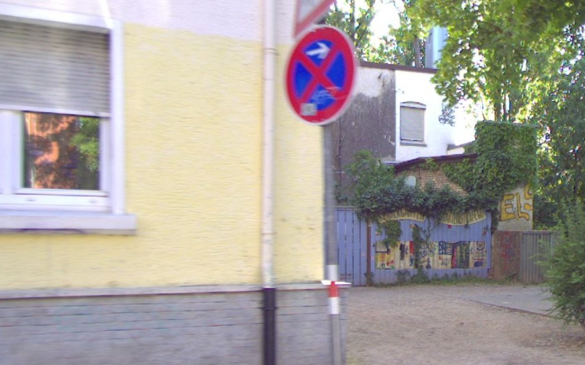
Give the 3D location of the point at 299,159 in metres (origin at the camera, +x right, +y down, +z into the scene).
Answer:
(0.08, -0.20, 5.84)

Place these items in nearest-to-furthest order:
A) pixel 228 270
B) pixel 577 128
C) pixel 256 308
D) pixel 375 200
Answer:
pixel 256 308, pixel 228 270, pixel 375 200, pixel 577 128

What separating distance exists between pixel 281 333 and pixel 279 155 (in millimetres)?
1549

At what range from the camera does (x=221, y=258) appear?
556 centimetres

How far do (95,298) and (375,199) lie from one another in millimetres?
12817

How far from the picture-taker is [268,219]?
18.7 feet

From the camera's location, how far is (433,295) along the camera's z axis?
41.6 ft

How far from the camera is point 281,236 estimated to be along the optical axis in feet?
18.8

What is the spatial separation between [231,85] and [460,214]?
13893 millimetres

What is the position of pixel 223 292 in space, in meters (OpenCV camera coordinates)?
(-0.57, 0.90, 5.32)

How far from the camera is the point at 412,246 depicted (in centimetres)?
1789

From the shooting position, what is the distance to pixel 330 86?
12.5ft

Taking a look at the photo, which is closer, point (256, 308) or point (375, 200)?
point (256, 308)

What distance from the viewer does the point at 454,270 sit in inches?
712

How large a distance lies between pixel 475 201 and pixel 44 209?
48.9 ft

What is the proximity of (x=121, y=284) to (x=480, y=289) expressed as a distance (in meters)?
10.4

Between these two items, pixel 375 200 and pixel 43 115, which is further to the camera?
pixel 375 200

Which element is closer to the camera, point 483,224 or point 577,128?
point 483,224

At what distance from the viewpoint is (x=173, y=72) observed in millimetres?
5577

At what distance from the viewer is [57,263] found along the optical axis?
521 cm

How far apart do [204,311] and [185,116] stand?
1.61m

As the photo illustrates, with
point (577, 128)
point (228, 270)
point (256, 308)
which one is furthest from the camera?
point (577, 128)

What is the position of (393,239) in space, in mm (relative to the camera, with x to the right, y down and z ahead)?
(2944, 1592, 17744)
